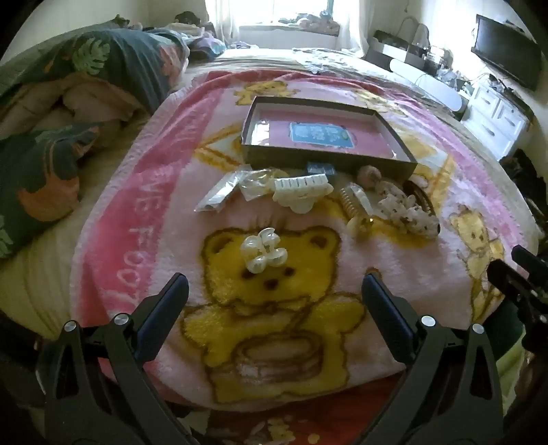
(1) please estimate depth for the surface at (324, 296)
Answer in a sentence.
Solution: The camera is 7.6 inches from the surface at (324, 296).
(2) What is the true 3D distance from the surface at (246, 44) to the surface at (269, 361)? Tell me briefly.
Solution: About 109.3 inches, straight-line.
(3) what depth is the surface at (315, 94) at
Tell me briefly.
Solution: 21.9 inches or so.
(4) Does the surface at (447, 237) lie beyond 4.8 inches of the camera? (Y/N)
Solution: Y
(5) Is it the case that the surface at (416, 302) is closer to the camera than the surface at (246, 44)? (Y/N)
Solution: Y
